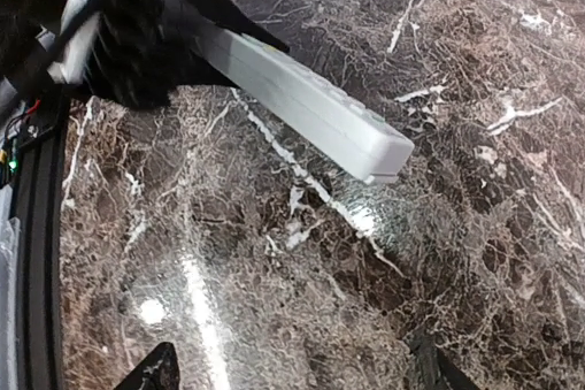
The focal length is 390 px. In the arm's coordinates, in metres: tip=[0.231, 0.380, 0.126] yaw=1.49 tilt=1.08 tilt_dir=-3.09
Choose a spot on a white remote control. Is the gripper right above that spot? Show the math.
White remote control: at (347, 132)
Spot straight below the gripper: (346, 384)
Gap right in the picture ≈ 0.019 m
Gap up in the picture ≈ 0.073 m
Picture right, in the arm's axes = (cos(yaw), sin(yaw)) = (cos(1.49), sin(1.49)) = (0.081, 0.997)
Picture up, in the arm's axes = (-sin(yaw), cos(yaw)) = (-0.997, 0.081)
Move = gap right * picture right + gap up * picture up = 0.019 * (0.081, 0.997) + 0.073 * (-0.997, 0.081) = (-0.071, 0.025) m
Target = tip + move = (0.231, 0.380) + (-0.071, 0.025) = (0.160, 0.405) m
Distance to move = sqrt((-0.071)^2 + 0.025^2) = 0.075 m
Lined up (within 0.02 m)? 0.075 >= 0.02, so no
